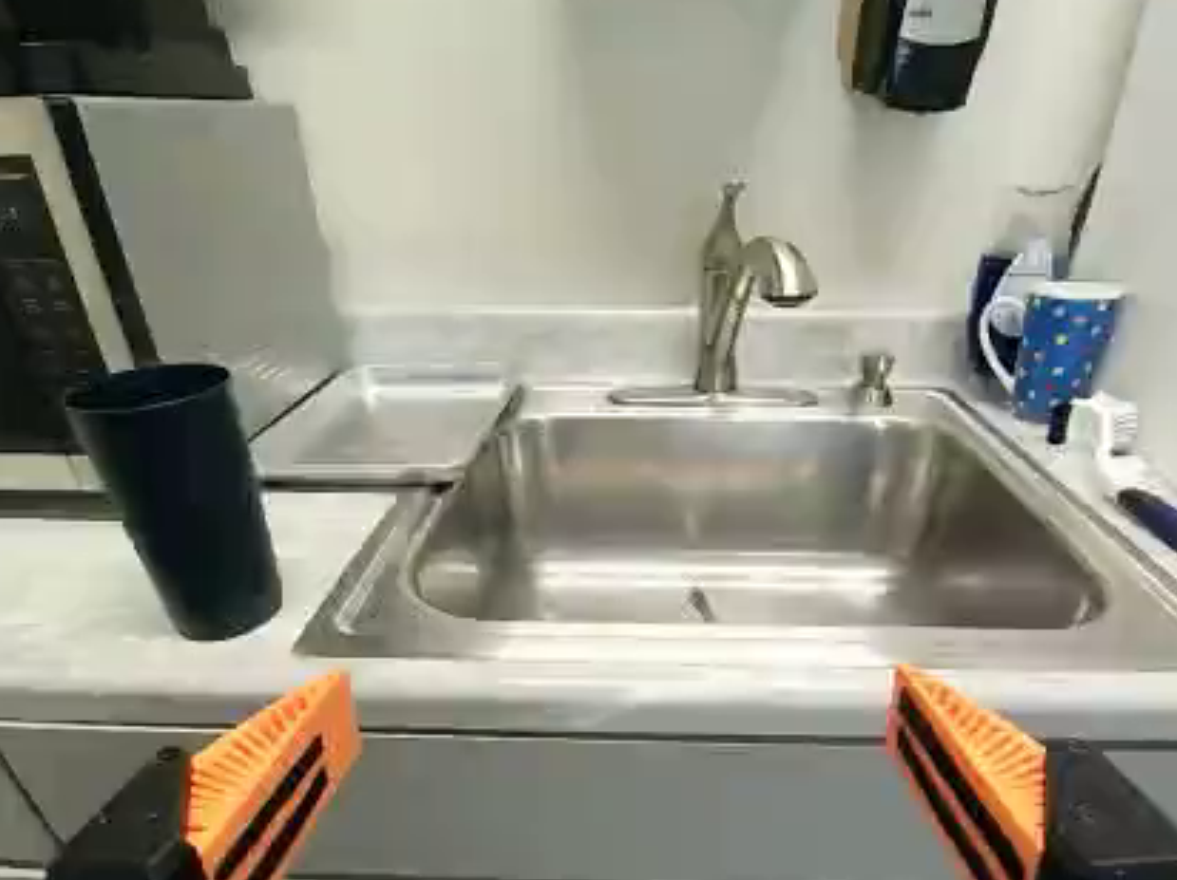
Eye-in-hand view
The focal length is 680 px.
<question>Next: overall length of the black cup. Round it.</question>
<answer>roughly 0.18 meters</answer>
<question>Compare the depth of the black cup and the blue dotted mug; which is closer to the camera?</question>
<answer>the black cup</answer>
